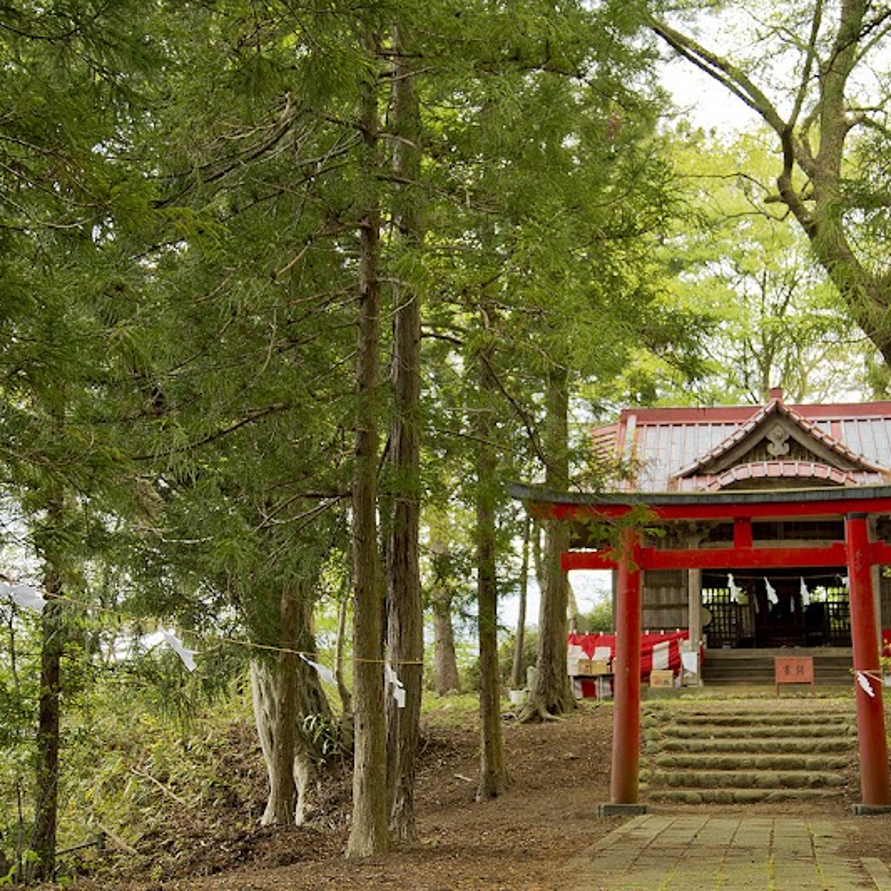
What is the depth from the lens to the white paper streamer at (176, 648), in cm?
615.8
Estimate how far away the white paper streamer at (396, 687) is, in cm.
808.6
